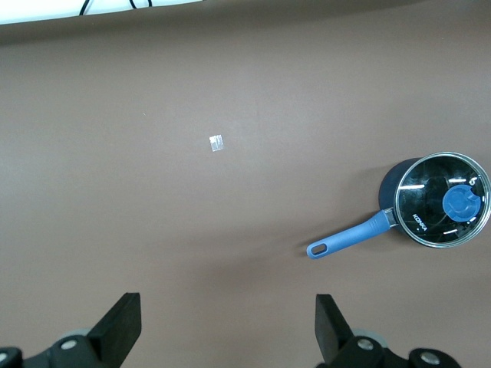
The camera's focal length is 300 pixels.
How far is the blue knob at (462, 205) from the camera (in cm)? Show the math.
True span ≈ 6.3 cm
Edge pixels: (449, 189), (473, 217)
Span in pixels = √((473 - 449)² + (217 - 189)²) = 37 px
Distance from the camera = focal length · true span / span in pixels = 300 · 6.3 / 37 = 51.1 cm
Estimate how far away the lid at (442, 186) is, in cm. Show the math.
True span ≈ 16.8 cm
Edge pixels: (442, 152), (442, 246)
Span in pixels = 246 - 152 = 94 px
Distance from the camera = focal length · true span / span in pixels = 300 · 16.8 / 94 = 53.6 cm
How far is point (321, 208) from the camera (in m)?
0.612
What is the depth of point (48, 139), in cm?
61.5
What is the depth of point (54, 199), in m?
0.623
